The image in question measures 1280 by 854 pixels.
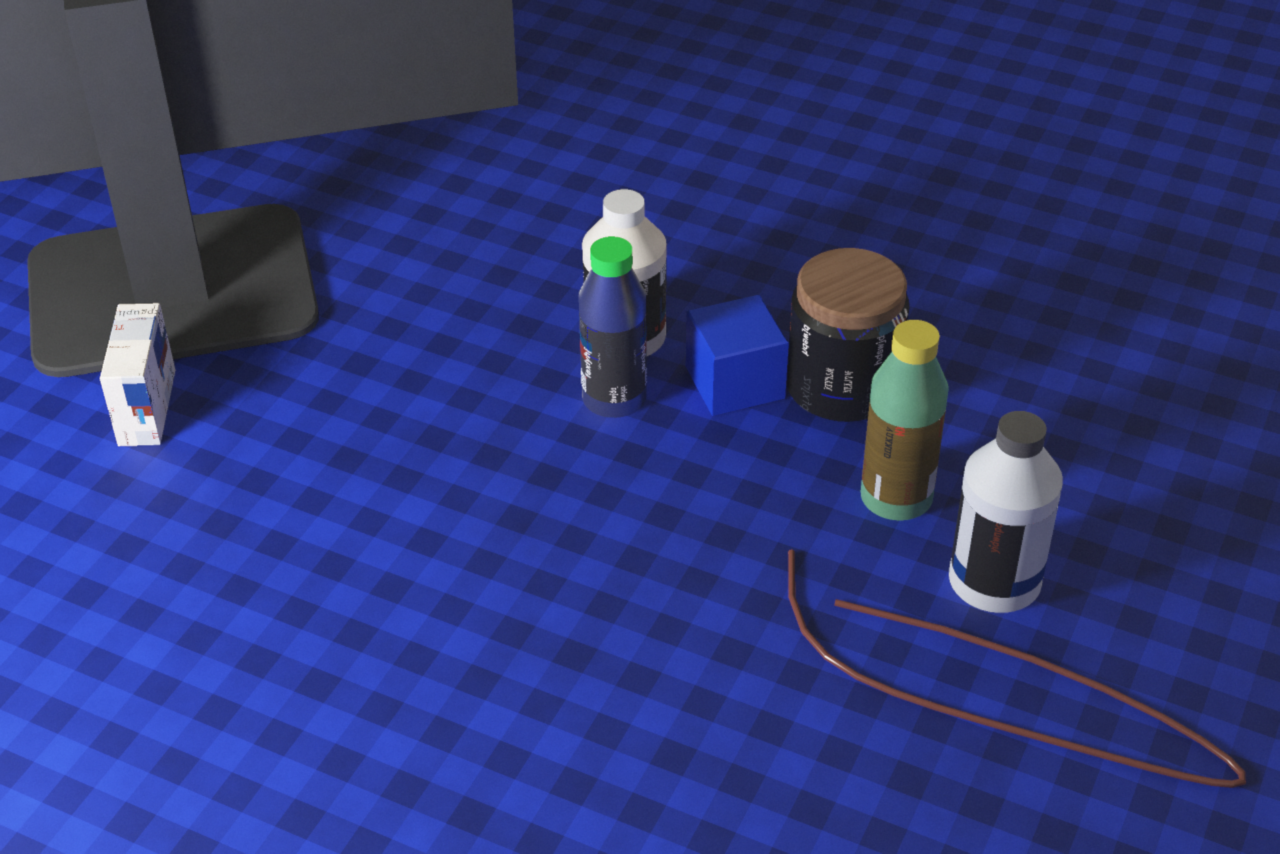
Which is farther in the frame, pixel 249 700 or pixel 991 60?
pixel 991 60

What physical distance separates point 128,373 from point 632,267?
36.9cm

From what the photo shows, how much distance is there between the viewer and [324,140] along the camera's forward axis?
169.2cm

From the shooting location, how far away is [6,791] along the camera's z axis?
1.194 meters

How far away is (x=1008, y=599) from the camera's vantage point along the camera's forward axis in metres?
1.285

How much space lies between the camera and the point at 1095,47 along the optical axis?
1.792 m

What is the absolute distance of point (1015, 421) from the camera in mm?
1222

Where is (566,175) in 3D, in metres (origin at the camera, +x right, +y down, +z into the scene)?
(-0.063, -0.215, 1.653)

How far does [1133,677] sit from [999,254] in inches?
17.31

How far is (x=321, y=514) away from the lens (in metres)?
1.364

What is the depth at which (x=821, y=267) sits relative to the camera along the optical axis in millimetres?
1394

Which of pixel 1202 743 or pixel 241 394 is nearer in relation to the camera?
pixel 1202 743

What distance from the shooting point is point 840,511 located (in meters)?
1.363

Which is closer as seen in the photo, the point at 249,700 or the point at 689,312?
the point at 249,700

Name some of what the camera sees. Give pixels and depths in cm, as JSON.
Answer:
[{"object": "box", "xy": [138, 374], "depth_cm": 137.1}, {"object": "monitor", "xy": [204, 97], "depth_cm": 142.8}]

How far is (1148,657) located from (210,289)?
2.520ft

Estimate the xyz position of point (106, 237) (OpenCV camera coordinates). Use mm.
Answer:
(-436, -155, 1578)

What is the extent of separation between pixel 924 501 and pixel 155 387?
56.0 cm
